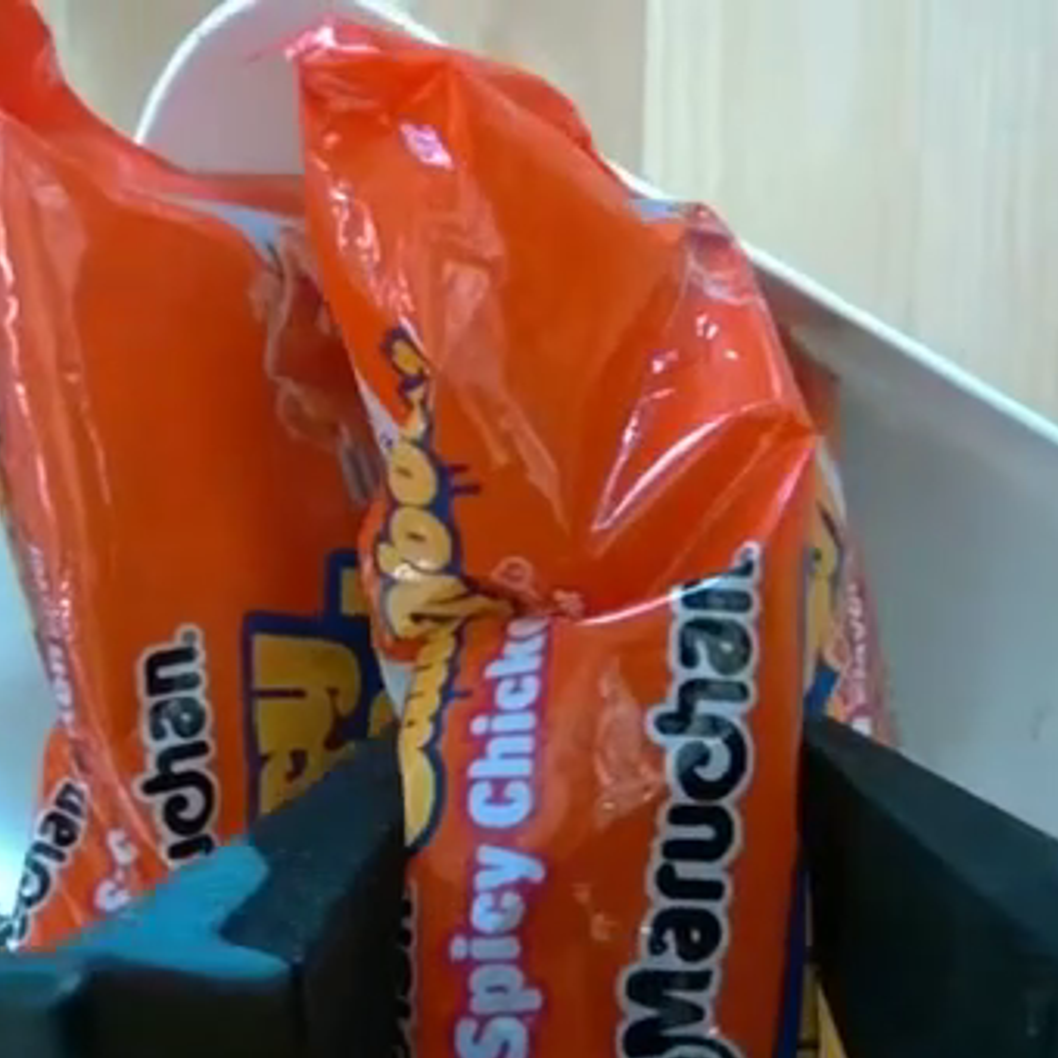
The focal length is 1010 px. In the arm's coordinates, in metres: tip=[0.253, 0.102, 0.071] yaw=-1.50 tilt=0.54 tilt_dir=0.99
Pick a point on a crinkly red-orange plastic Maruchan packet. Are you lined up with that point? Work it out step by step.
Crinkly red-orange plastic Maruchan packet: pixel (567, 592)
Where the gripper would land: (606, 745)
Error right in the image ≈ 0.004 m
Error up in the image ≈ 0.018 m
Image right, in the arm's axes = (cos(yaw), sin(yaw)) = (cos(-1.50), sin(-1.50)) = (0.071, -0.997)
Image up, in the arm's axes = (-sin(yaw), cos(yaw)) = (0.997, 0.071)
Move = error right × image right + error up × image up = 0.004 × (0.071, -0.997) + 0.018 × (0.997, 0.071) = (0.018, -0.003) m
Goal = tip + move = (0.253, 0.102) + (0.018, -0.003) = (0.271, 0.099) m
Distance to move = √(0.018² + (-0.003)²) = 0.018 m
Lined up (within 0.02 m)? 0.018 < 0.02, so yes
